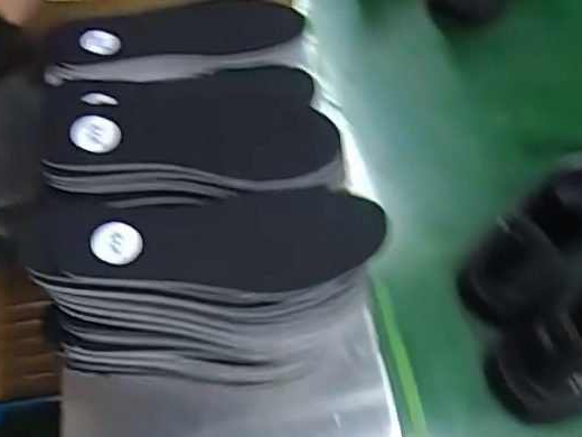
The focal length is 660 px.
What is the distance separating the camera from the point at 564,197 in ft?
1.626

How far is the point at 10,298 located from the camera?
767 mm

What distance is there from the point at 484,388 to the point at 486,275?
8.9 centimetres

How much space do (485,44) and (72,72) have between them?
1.393ft

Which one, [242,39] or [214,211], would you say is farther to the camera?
[242,39]

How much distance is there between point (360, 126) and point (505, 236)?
20.9 cm

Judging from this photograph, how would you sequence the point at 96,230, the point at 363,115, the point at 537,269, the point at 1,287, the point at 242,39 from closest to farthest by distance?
the point at 96,230
the point at 537,269
the point at 242,39
the point at 363,115
the point at 1,287

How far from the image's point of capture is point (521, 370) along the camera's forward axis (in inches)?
19.16

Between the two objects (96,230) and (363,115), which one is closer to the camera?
(96,230)

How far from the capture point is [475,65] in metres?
0.700

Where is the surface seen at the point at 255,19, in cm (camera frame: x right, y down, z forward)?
(-2.9, -16.3, 54.3)

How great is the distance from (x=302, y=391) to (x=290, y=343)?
4.7cm

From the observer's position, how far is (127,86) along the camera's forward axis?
0.516 metres

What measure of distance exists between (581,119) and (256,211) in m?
0.454

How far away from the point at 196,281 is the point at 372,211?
0.121 metres

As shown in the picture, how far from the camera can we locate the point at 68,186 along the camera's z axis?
44.6 cm

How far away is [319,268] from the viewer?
1.337 feet

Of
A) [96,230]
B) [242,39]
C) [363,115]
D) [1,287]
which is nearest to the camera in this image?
[96,230]

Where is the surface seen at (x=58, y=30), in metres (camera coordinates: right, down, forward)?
(-0.184, -0.148, 0.525)

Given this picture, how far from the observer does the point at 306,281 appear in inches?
15.83

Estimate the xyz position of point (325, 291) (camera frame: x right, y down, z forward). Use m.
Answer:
(0.021, 0.045, 0.405)

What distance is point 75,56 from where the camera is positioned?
523 millimetres

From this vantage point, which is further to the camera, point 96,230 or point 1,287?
point 1,287
